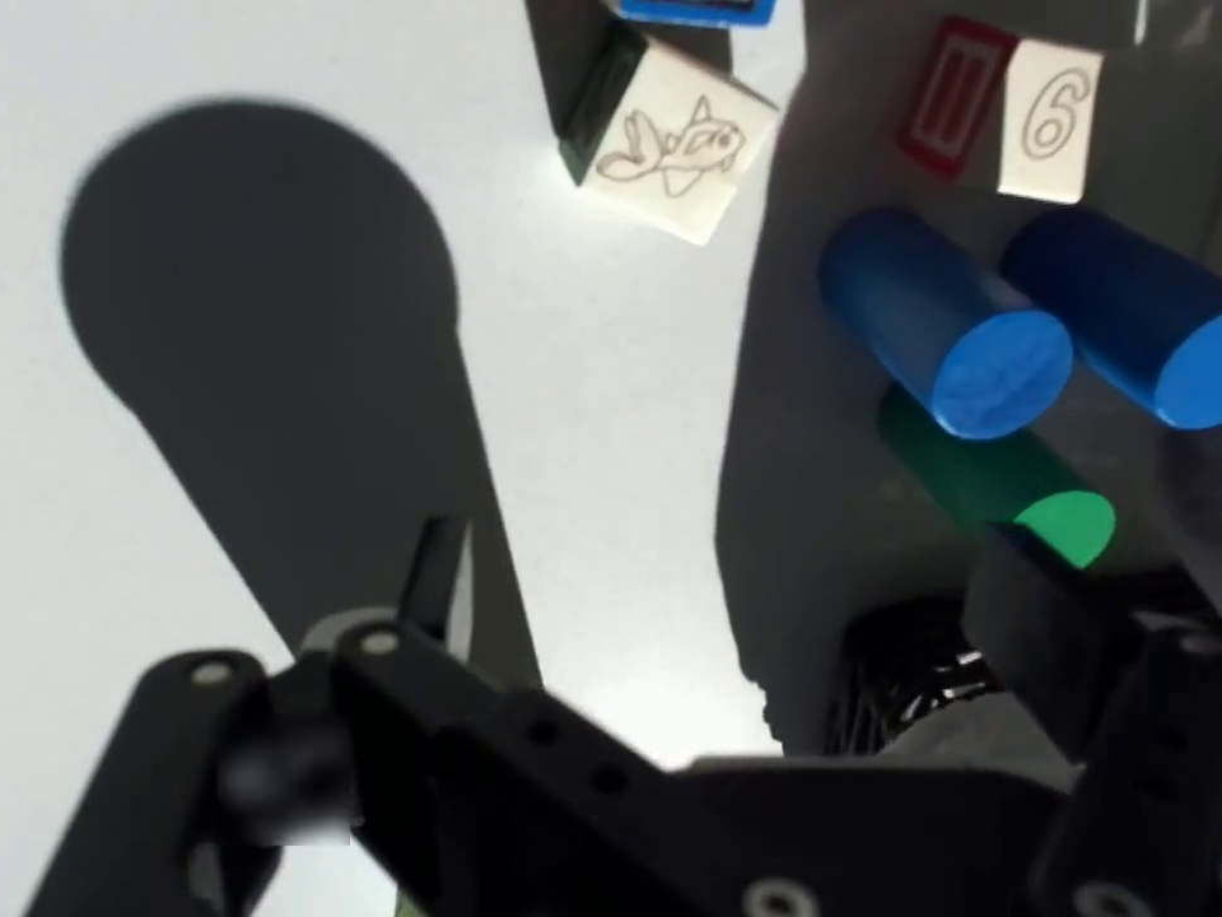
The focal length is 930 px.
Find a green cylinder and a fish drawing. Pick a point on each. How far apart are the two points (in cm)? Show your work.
Green cylinder: at (983, 471), depth ≈ 21.9 cm
Fish drawing: at (684, 147), depth ≈ 18.1 cm
Offset across the image ≈ 9.9 cm
Depth offset = 21.9 - 18.1 = 3.8 cm
Straight-line distance = sqrt(offset across the image^2 + depth offset^2) = sqrt(9.9^2 + 3.8^2) = 10.6 cm
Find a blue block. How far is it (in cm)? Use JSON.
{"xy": [938, 319], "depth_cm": 18.7}
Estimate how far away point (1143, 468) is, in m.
0.275
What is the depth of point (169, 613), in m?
0.266
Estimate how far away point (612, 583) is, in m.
0.282
